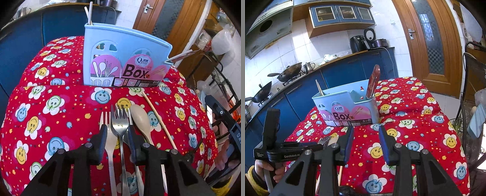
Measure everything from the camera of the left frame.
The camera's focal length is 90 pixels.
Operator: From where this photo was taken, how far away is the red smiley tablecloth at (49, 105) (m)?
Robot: I'd say 0.125 m.
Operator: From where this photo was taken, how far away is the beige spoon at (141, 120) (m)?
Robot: I'd say 0.141 m.
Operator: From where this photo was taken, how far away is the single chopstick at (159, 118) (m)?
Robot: I'd say 0.156 m.
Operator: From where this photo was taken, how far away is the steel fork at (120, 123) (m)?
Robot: I'd say 0.127 m.
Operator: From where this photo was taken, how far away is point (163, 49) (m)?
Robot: I'd say 0.131 m.
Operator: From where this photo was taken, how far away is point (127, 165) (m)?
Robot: I'd say 0.105 m.
